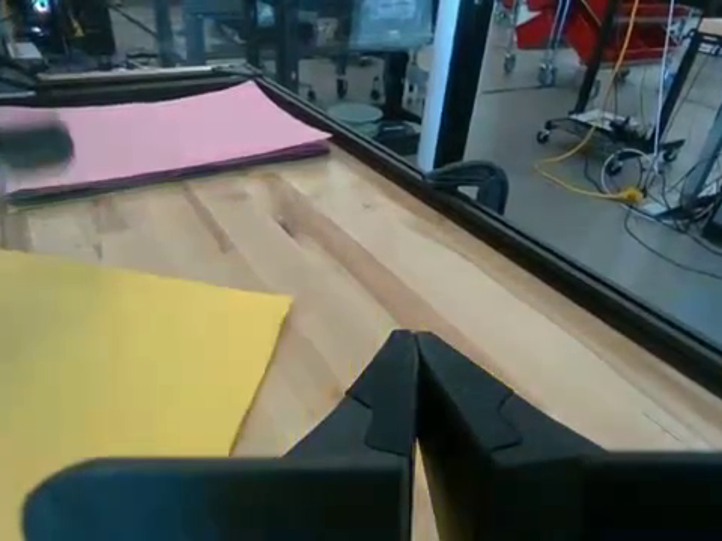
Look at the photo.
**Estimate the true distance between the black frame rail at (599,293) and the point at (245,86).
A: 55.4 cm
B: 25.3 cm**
A

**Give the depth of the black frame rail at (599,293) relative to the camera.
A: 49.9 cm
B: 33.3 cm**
B

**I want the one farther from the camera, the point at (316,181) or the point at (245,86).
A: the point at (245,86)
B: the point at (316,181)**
A

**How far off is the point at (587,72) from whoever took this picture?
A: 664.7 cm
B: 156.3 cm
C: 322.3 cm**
C

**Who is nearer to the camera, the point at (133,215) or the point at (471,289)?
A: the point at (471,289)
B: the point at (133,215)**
A

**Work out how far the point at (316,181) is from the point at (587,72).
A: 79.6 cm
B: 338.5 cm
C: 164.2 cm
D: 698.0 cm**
B

